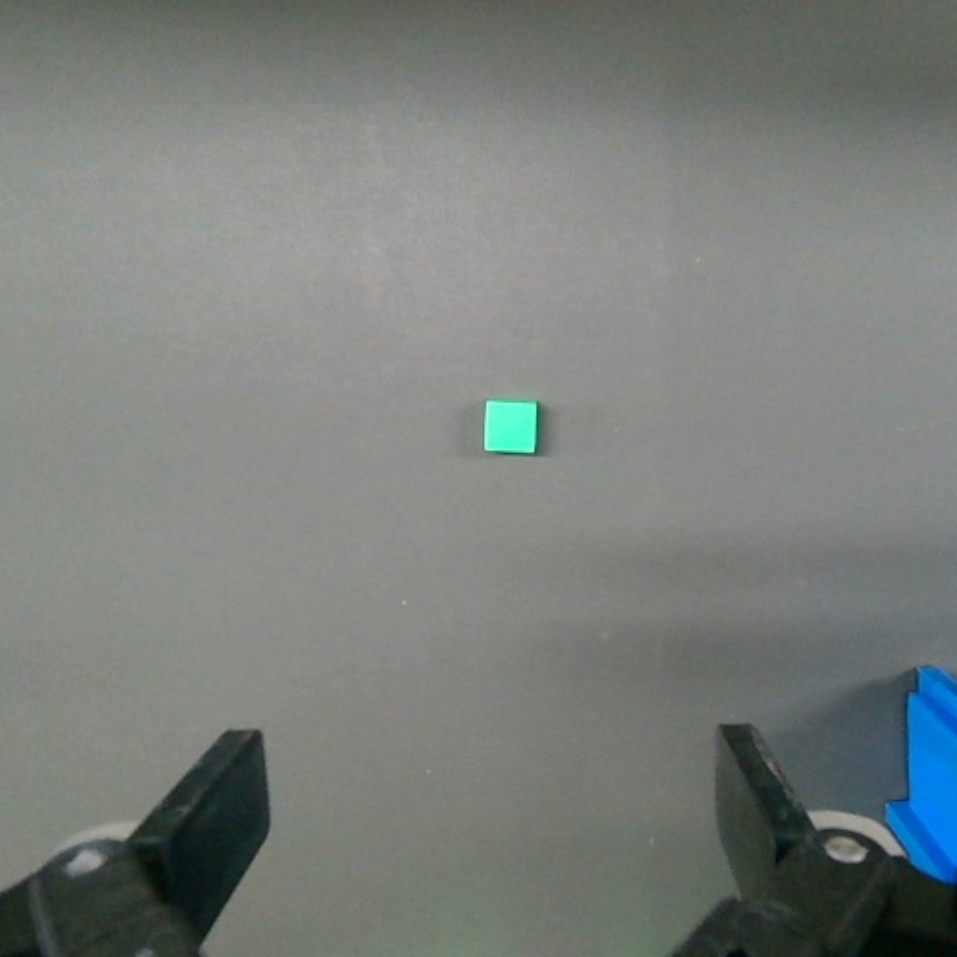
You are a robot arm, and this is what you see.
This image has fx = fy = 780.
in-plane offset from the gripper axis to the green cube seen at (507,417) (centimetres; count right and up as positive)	[-2, 8]
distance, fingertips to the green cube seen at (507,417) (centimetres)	41
